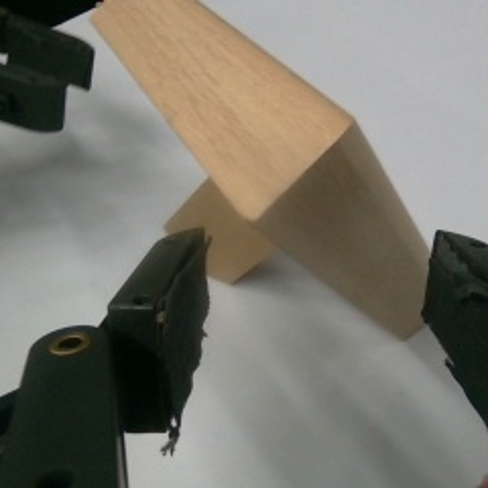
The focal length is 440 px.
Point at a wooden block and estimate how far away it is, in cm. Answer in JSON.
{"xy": [279, 147], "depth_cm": 8.8}
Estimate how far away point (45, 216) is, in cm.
26.1
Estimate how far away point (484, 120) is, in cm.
25.0
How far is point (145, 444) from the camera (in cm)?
17.1
